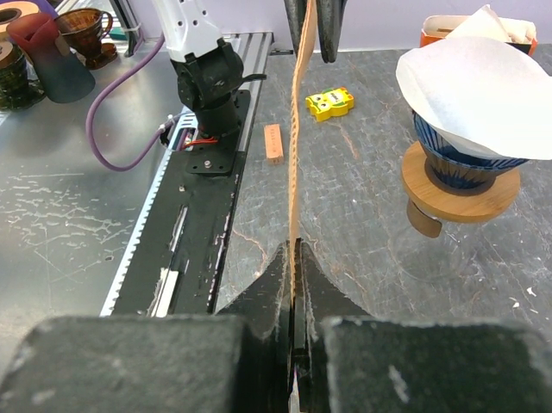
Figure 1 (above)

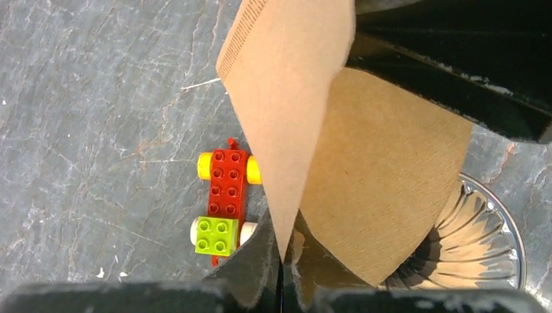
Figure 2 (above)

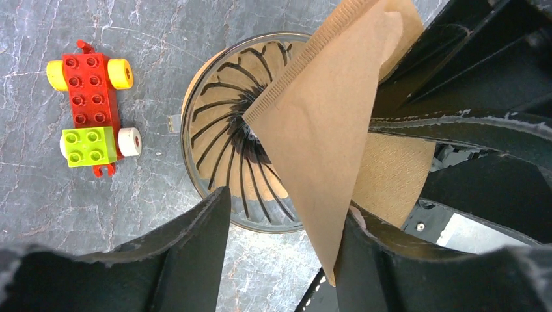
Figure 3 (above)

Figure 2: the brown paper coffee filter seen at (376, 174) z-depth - 5.8 inches.
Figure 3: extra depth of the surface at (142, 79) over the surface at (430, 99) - 6.7 inches.
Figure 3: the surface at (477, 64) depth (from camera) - 3.8 inches.
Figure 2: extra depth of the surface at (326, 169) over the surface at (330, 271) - 2.4 inches.
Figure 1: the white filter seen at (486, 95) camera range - 9.3 inches.
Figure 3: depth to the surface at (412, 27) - 4.6 inches.
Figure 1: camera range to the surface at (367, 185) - 20.0 inches.
